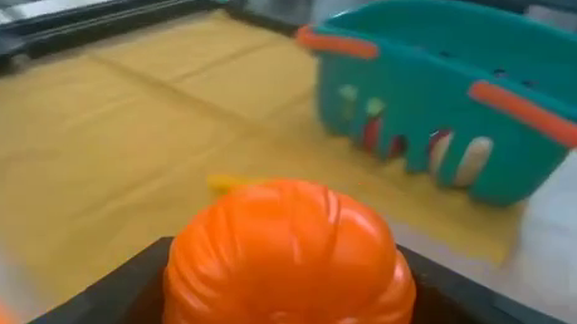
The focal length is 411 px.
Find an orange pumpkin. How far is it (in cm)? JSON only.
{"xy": [284, 296], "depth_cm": 7.7}
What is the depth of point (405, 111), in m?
0.296
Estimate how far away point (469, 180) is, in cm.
30.2
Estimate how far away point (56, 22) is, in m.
0.503
